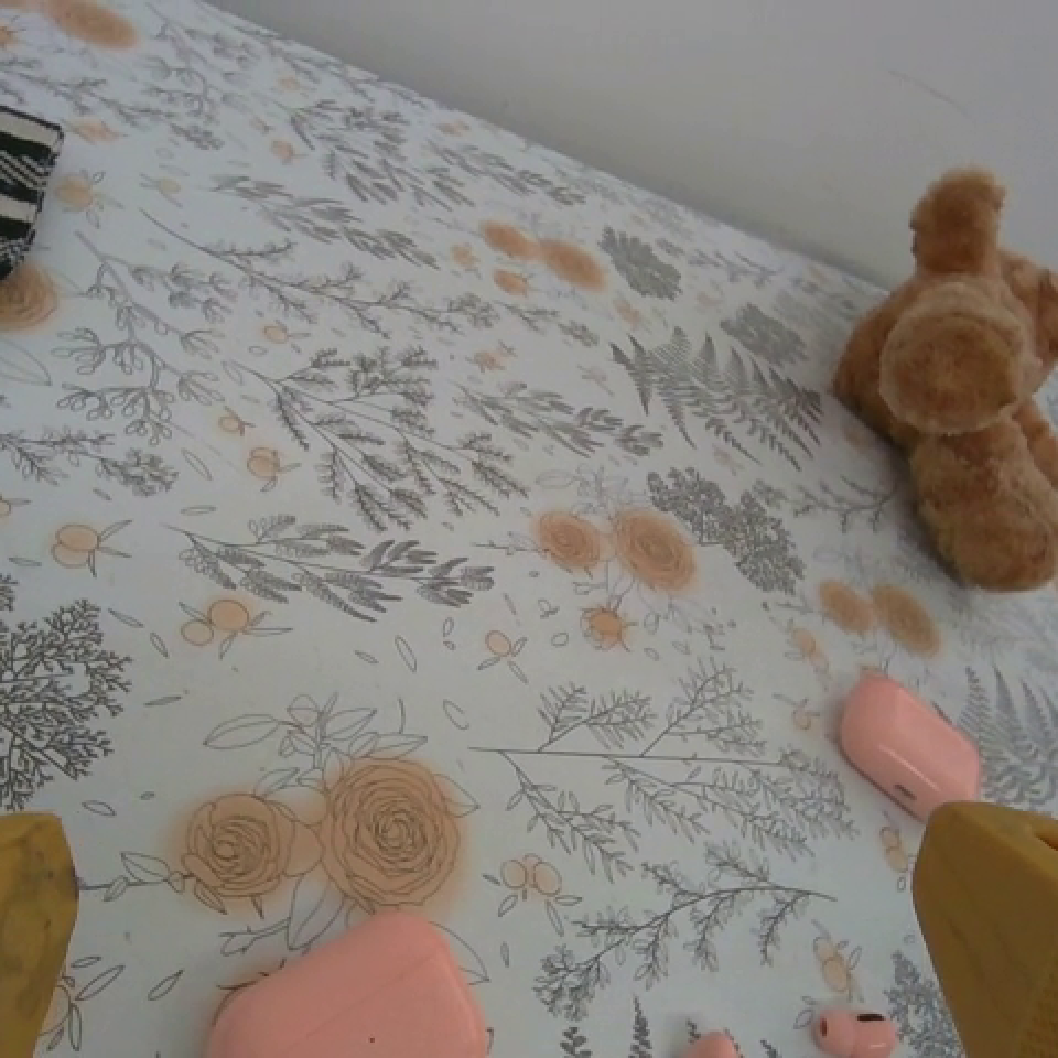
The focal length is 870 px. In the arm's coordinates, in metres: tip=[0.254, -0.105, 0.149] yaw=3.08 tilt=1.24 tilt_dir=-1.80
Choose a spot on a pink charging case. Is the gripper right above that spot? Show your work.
Pink charging case: pixel (898, 739)
Going straight down, the gripper lands: below the image
Error right in the image ≈ 0.227 m
Error up in the image ≈ 0.128 m
Image right, in the arm's axes = (cos(yaw), sin(yaw)) = (cos(3.08), sin(3.08)) = (-0.998, 0.062)
Image up, in the arm's axes = (-sin(yaw), cos(yaw)) = (-0.062, -0.998)
Move = error right × image right + error up × image up = 0.227 × (-0.998, 0.062) + 0.128 × (-0.062, -0.998) = (-0.234, -0.114) m
Goal = tip + move = (0.254, -0.105) + (-0.234, -0.114) = (0.020, -0.219) m
Length of the move = √((-0.234)² + (-0.114)²) = 0.260 m
Lined up (within 0.02 m)? 0.260 ≥ 0.02, so no
